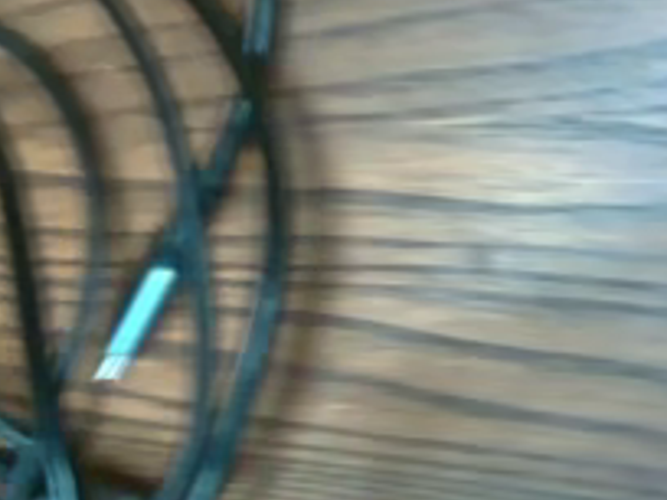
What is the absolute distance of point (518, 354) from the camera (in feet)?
0.572

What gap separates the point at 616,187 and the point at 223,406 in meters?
0.077

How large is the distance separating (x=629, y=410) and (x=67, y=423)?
10.6 cm

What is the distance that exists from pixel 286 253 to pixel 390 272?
1.9 cm

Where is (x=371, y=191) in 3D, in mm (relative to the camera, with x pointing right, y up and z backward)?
(6, 10, -182)

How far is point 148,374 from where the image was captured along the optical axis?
7.95 inches

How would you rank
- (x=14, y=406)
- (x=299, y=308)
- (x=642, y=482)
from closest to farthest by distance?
1. (x=642, y=482)
2. (x=299, y=308)
3. (x=14, y=406)

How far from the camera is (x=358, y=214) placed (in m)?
0.183

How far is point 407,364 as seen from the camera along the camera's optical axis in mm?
181

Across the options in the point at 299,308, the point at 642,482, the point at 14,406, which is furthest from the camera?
the point at 14,406

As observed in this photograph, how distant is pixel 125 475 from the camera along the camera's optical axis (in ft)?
0.676

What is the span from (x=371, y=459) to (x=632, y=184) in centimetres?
6.2

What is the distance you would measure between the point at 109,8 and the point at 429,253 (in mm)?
76

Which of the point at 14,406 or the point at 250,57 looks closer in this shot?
the point at 250,57

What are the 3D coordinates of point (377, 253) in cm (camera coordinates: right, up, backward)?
(0.7, -0.1, -18.2)

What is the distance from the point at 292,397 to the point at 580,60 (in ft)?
0.239

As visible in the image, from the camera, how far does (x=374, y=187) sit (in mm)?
182

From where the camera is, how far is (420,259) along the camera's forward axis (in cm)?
17.9

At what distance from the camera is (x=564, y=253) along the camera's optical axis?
0.170m

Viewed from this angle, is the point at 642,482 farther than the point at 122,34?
No

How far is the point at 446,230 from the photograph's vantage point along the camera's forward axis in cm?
17.7

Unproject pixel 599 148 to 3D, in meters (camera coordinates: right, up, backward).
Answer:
(0.038, 0.015, -0.167)
